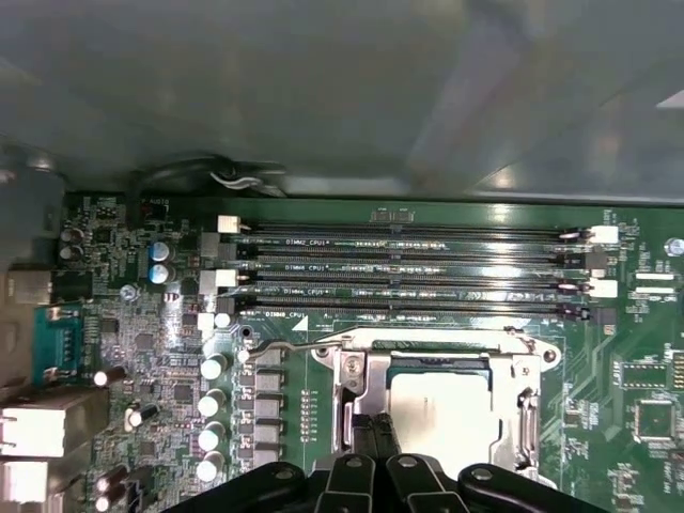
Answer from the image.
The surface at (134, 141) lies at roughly 115 mm from the camera.
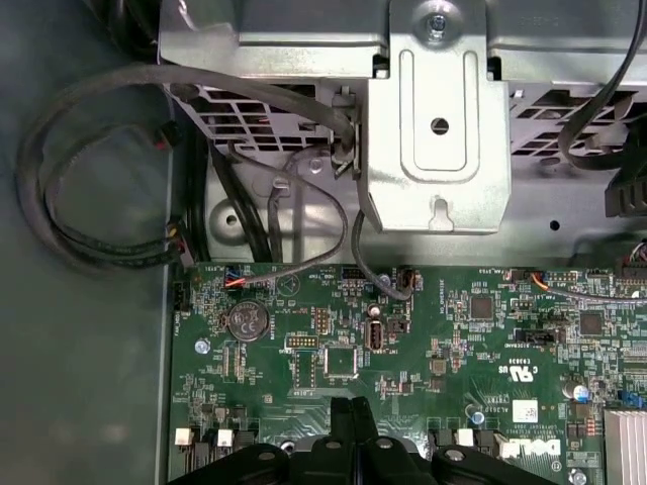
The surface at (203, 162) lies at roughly 231 mm from the camera.
